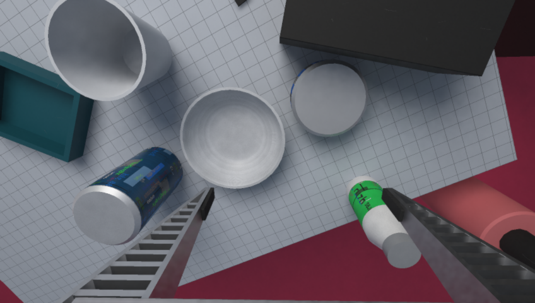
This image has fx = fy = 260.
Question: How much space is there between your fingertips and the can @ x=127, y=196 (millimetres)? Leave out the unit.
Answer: 193

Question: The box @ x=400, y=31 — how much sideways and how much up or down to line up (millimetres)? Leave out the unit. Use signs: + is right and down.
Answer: [99, -75]

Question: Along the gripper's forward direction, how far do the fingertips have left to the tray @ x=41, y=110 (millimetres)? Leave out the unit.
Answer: 228

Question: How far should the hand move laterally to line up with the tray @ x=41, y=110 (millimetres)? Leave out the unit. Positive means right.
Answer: -310

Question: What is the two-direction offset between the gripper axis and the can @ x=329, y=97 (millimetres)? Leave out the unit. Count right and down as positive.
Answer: [50, -12]

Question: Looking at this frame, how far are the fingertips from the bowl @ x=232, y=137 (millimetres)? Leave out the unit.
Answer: 235

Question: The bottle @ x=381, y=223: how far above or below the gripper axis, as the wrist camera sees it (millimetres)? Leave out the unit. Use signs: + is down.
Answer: 103

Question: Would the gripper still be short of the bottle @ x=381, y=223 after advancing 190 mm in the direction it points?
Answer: no

